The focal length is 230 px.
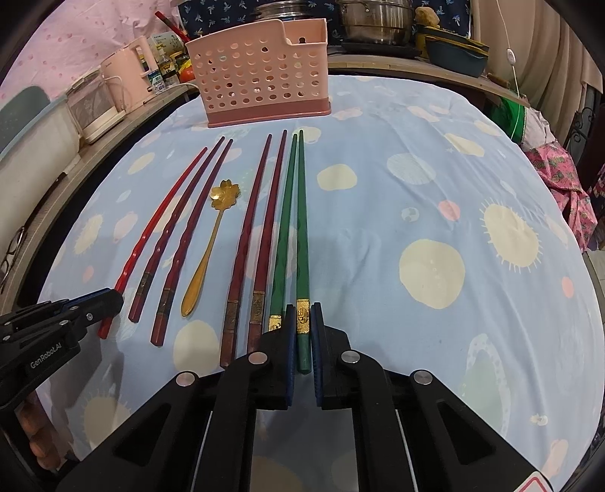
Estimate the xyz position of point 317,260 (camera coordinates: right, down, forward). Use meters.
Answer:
(0.008, 0.004, 0.145)

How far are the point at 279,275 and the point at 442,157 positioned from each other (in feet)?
0.644

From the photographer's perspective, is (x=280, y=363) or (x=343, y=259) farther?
(x=343, y=259)

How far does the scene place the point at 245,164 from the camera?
0.710 ft

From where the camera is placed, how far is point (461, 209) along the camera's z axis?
152 mm

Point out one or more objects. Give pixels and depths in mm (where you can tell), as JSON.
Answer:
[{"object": "blue dish", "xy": [458, 56]}, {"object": "pink kettle", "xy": [128, 79]}, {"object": "outermost green chopstick", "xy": [301, 226], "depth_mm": 160}]

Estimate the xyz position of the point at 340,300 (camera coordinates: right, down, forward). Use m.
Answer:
(0.020, 0.025, 0.128)

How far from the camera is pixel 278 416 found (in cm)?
9.6

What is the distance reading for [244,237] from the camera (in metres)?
0.161

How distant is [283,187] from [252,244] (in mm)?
59

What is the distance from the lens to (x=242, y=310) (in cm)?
13.1

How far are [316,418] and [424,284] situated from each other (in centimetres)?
9.5

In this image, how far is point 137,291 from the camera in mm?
145

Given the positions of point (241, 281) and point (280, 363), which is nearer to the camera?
point (280, 363)

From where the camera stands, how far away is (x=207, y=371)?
0.112 metres

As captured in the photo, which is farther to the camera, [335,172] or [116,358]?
[335,172]

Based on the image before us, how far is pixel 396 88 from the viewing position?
0.335 metres

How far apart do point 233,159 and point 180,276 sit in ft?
0.459
